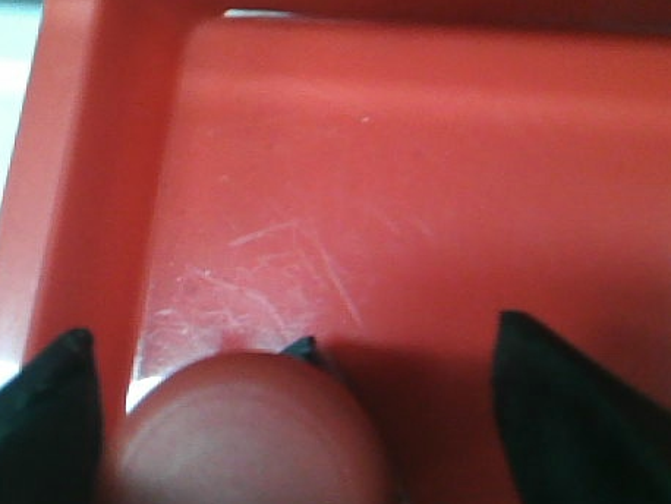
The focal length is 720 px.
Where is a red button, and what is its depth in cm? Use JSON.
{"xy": [257, 451], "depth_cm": 8.8}
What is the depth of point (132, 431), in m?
0.092
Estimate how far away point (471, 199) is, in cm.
17.0
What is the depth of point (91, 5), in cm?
16.3
